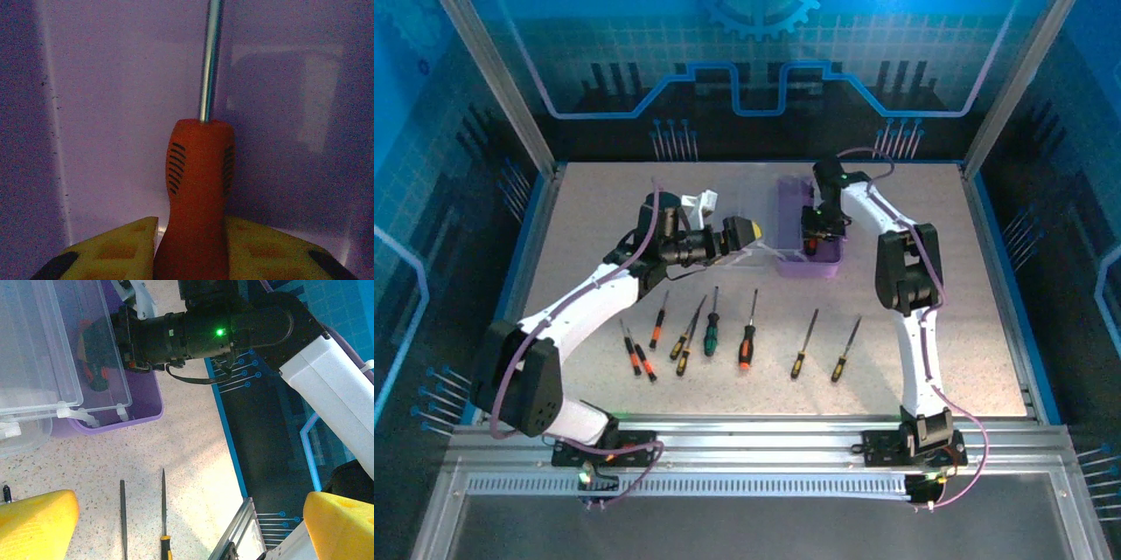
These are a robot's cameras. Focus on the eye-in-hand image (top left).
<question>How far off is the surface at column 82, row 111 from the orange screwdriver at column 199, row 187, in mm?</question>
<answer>I'd say 71 millimetres.</answer>
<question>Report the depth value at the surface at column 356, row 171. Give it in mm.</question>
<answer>81 millimetres, roughly.</answer>
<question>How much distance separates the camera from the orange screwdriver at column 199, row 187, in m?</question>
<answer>0.068 metres from the camera.</answer>
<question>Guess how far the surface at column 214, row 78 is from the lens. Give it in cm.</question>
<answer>That's 7.4 centimetres.</answer>
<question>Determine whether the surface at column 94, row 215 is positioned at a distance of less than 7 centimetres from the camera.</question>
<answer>No.</answer>
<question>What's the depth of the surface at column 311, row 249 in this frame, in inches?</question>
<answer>About 2.5 inches.</answer>
